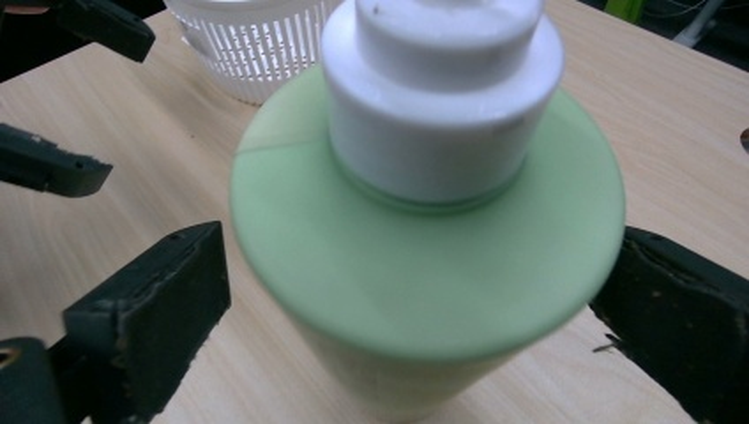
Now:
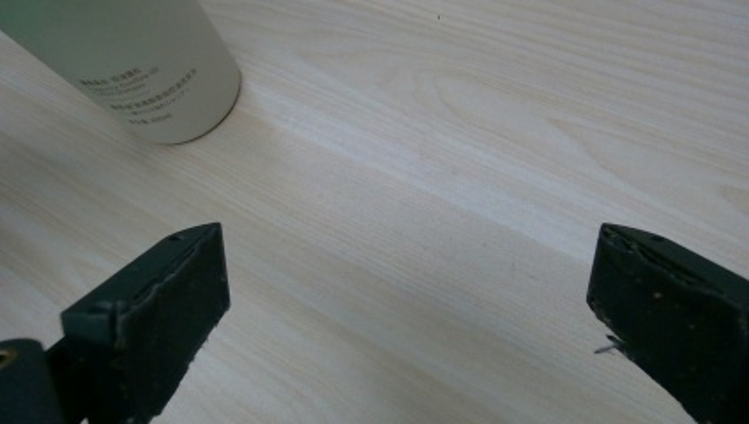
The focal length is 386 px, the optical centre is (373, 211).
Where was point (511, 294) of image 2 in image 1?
out of view
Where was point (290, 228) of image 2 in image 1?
out of view
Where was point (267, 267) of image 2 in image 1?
out of view
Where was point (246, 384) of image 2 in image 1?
out of view
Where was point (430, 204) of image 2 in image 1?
out of view
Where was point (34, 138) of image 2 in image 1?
[229, 345]
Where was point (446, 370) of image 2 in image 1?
out of view
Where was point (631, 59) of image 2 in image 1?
out of view
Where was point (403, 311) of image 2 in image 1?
out of view
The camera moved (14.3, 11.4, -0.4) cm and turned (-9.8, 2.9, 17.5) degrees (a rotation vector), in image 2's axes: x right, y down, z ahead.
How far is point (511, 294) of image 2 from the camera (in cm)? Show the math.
Same point in image 1: out of view, so can't triangulate
Estimated depth ≈ 18.2 cm
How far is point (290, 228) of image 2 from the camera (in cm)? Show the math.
Same point in image 1: out of view, so can't triangulate
Estimated depth ≈ 20.5 cm
